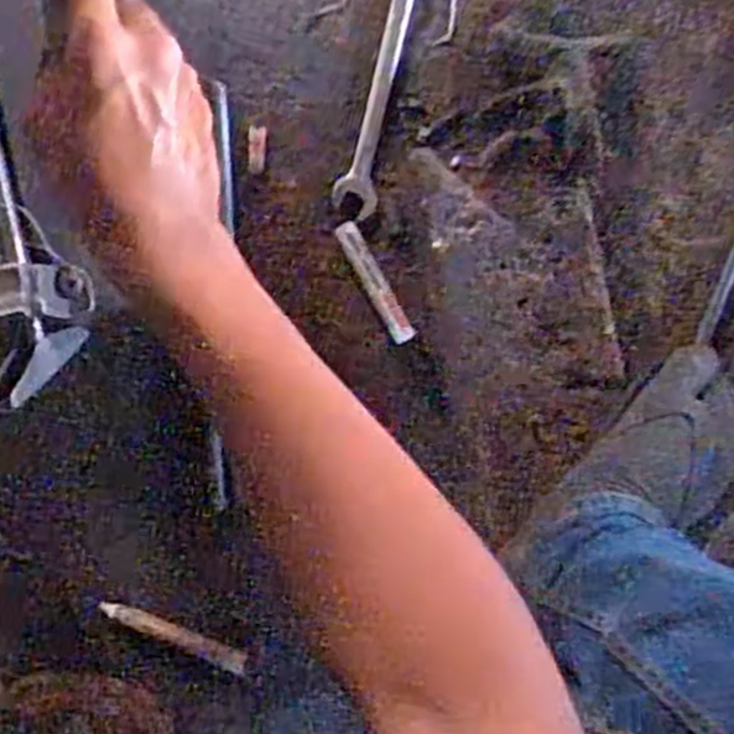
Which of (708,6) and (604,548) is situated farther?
(708,6)

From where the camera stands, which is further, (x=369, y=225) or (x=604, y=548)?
(x=369, y=225)

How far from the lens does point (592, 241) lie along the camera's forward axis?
27.01 inches

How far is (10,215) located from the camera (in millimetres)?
575

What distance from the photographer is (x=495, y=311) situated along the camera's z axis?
675 millimetres

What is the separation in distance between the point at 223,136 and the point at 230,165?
21 millimetres

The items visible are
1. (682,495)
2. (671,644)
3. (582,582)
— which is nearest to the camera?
(671,644)

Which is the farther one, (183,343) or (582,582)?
(183,343)

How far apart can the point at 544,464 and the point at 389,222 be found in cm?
21.7

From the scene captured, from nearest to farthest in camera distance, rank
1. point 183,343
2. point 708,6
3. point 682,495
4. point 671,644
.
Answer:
1. point 671,644
2. point 682,495
3. point 183,343
4. point 708,6

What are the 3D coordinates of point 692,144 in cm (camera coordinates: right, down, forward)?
(26.4, -17.9, 75.3)

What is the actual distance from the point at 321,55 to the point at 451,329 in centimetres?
22.7

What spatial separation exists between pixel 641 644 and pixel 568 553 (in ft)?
0.35

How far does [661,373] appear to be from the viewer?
67.6 cm

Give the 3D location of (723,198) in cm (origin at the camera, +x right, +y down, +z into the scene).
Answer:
(29.8, -13.9, 77.4)

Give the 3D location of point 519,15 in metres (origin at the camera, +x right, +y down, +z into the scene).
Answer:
(0.118, -0.271, 0.728)

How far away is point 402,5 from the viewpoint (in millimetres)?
709

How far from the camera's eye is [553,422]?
65.9cm

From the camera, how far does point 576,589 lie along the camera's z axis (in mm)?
522

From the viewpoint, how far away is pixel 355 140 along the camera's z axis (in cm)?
70.4

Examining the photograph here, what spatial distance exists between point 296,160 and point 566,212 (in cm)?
20.5

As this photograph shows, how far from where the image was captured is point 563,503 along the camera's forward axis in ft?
2.01

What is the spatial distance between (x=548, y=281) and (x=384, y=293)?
0.12m
